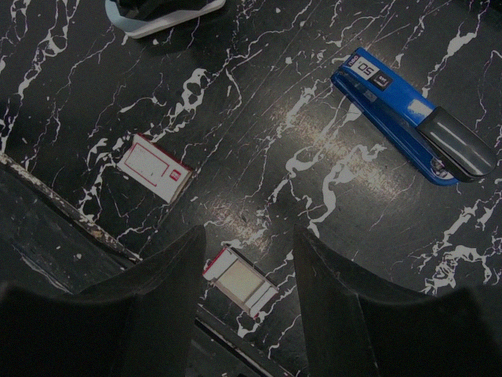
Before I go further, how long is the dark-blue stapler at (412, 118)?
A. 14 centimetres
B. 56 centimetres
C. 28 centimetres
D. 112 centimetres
A
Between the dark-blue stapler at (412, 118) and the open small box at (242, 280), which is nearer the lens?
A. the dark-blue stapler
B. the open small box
A
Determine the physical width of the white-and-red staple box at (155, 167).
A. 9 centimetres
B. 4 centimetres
B
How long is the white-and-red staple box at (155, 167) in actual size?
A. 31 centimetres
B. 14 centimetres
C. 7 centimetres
C
